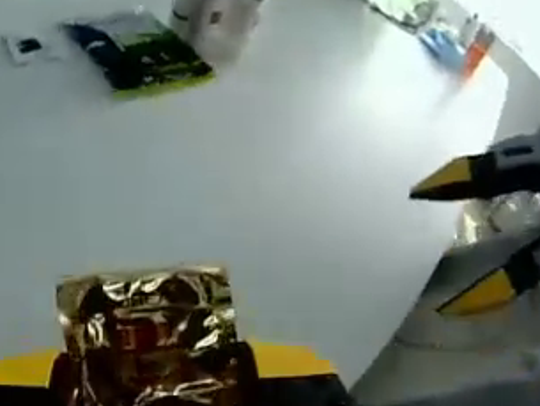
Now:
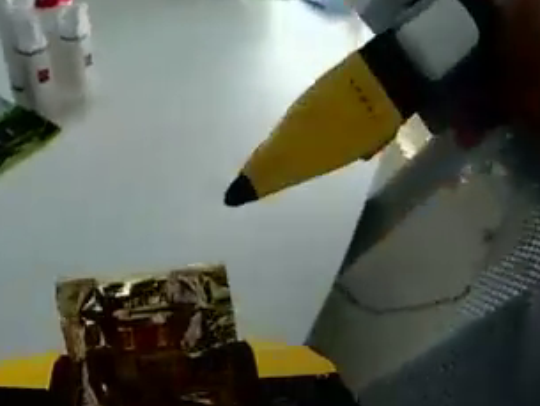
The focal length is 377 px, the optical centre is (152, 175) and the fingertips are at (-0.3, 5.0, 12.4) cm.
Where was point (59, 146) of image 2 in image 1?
[209, 90]
